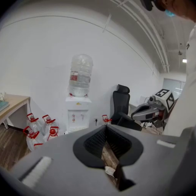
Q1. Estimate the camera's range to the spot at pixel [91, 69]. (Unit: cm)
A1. about 66.9 centimeters

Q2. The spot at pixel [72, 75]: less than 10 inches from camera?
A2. no

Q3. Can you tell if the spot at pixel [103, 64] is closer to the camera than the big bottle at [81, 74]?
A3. no

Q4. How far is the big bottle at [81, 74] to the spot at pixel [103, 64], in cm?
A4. about 54.4 centimeters

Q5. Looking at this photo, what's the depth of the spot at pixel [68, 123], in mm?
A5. about 650 millimeters

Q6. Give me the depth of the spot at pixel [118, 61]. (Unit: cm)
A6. about 101.2 centimeters

